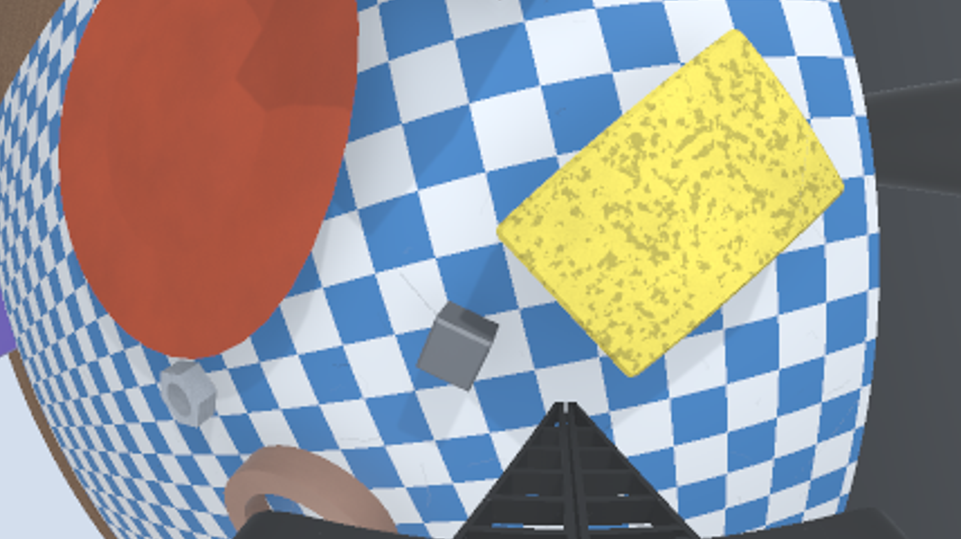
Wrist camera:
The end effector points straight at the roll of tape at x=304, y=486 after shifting 12.2 cm left and 4.7 cm down.
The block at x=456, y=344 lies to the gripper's left.
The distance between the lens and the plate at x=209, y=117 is 13.6 cm.
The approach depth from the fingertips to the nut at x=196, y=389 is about 0.6 cm.
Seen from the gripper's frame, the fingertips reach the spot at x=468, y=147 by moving 3.6 cm left, 9.8 cm up and 1.1 cm forward.
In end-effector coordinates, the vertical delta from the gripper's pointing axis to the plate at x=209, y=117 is 12.6 cm up.
